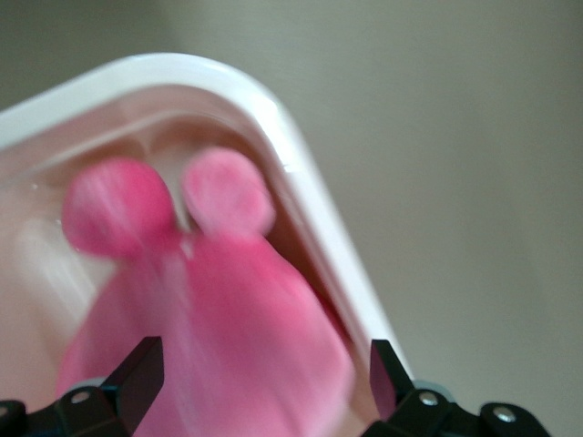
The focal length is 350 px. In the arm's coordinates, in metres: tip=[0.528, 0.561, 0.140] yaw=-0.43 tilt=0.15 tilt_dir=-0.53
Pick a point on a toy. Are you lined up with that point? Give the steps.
Toy: pixel (258, 364)
Where the gripper would land: (264, 319)
Offset right in the image ~ -0.005 m
Offset up in the image ~ -0.023 m
Image right, in the arm's axes = (cos(yaw), sin(yaw)) = (cos(-0.43), sin(-0.43)) = (0.909, -0.417)
Image up, in the arm's axes = (-sin(yaw), cos(yaw)) = (0.417, 0.909)
Move = offset right * image right + offset up * image up = -0.005 * (0.909, -0.417) + (-0.023) * (0.417, 0.909) = (-0.014, -0.019) m
Target = tip + move = (0.528, 0.561) + (-0.014, -0.019) = (0.514, 0.542) m
Distance to move = sqrt((-0.014)**2 + (-0.019)**2) = 0.024 m
Lined up (within 0.02 m)? 0.024 >= 0.02, so no
